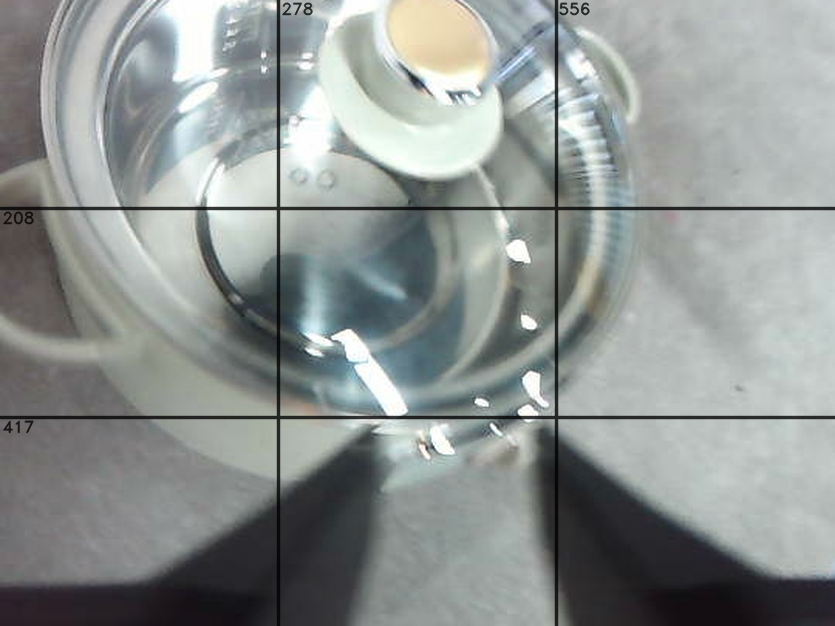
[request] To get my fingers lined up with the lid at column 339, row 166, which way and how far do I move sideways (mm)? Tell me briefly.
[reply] Probably 67 mm to the left.
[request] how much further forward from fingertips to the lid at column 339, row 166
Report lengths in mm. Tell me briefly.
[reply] Estimated 287 mm.
